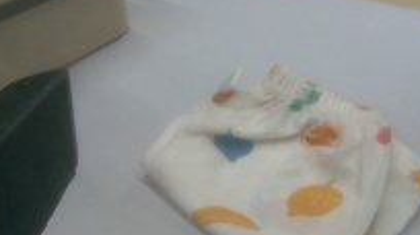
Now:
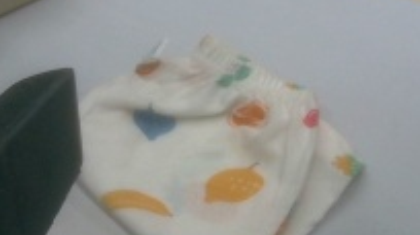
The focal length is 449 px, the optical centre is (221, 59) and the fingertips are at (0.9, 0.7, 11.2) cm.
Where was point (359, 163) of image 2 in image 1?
out of view
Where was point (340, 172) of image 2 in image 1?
[417, 185]
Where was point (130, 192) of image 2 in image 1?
[218, 209]
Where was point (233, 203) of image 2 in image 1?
[315, 216]
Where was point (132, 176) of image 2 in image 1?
[218, 194]
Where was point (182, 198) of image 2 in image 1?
[267, 213]
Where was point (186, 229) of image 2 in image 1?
out of view
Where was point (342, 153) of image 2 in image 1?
[417, 168]
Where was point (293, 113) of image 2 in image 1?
[366, 132]
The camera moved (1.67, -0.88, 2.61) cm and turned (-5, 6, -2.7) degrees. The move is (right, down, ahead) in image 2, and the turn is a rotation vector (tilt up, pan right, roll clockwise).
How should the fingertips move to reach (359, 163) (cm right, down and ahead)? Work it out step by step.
In image 1: out of view, so can't triangulate
Depth by eye ≈ 26.3 cm
Right of the camera = (x − centre x) × depth / focal length = (359 − 221) × 26.3 / 449 = 8.1 cm
Down from the camera = (y − centre y) × depth / focal length = (163 − 59) × 26.3 / 449 = 6.1 cm
From the fingertips = (right, down, depth) − fingertips = (8.1, 6.1, 26.3) − (0.9, 0.7, 11.2) = (7.2, 5.4, 15.1) cm
Would closing now pinch that exact spot? no
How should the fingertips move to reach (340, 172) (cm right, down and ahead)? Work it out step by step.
In image 1: (417, 185)
Lens distortion: small
Corrected for the turn = (417, 185) rotated by (5, -6, 2.7) degrees = (355, 147)
Disparity in y = 147 − 172 = -25 px
Pixels from centre = 147 − 59 = 88 px
Depth = (focal length × move down − pixels from centre × move ahead) / disparity = (449 × (-0.88) − 88 × 2.61) / (-25) = (-395.12 − 229.68) / (-25) = -624.8 / (-25) = 25.0 cm
Right of the camera = (x − centre x) × depth / focal length = (340 − 221) × 25.0 / 449 = 6.6 cm
Down from the camera = (y − centre y) × depth / focal length = (172 − 59) × 25.0 / 449 = 6.3 cm
From the fingertips = (right, down, depth) − fingertips = (6.6, 6.3, 25.0) − (0.9, 0.7, 11.2) = (5.7, 5.6, 13.8) cm
Would closing now pinch that exact spot? no
